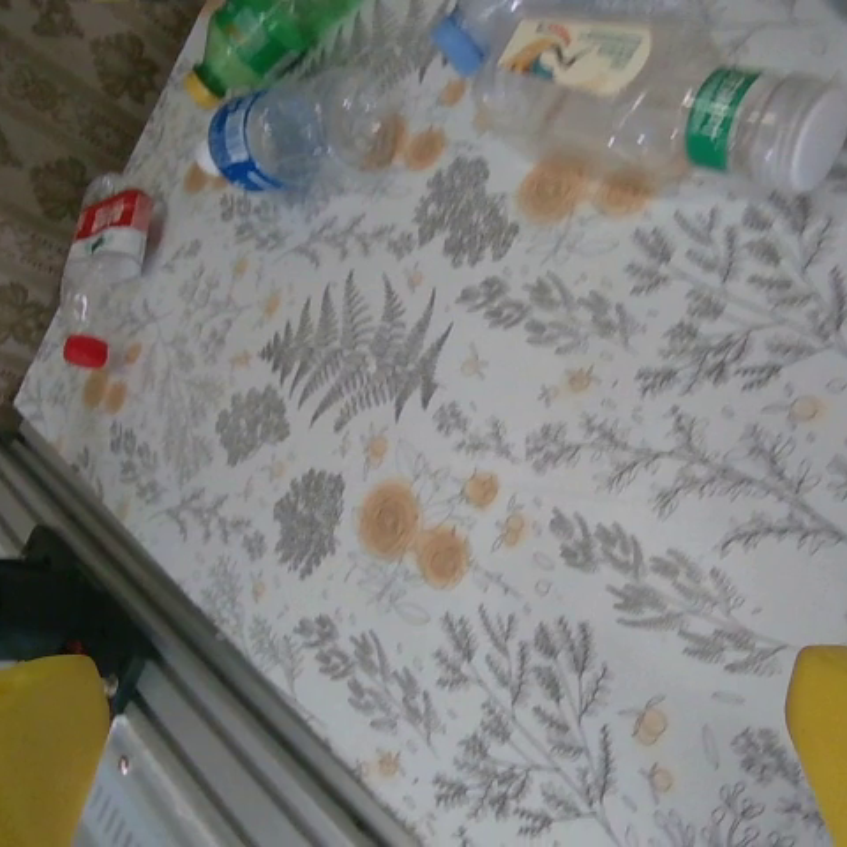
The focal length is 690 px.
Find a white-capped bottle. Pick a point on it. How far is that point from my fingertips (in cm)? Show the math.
Where the fingertips would meet: at (448, 685), depth ≈ 9.3 cm
White-capped bottle: at (616, 92), depth ≈ 28.1 cm
Ahead = object depth - fingertip depth = 28.1 - 9.3 = 18.8 cm
Right of the fingertips ≈ 7.2 cm
Down from the fingertips ≈ -17.1 cm
Distance = √(ahead² + right² + down²) = √(18.8² + 7.2² + (-17.1)²) = 26.4 cm
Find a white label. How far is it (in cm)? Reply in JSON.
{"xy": [593, 57], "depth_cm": 29.1}
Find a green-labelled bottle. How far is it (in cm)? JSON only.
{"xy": [254, 36], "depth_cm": 50.8}
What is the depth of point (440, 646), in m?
0.325
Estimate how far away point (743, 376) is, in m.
0.278
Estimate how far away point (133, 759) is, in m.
0.425
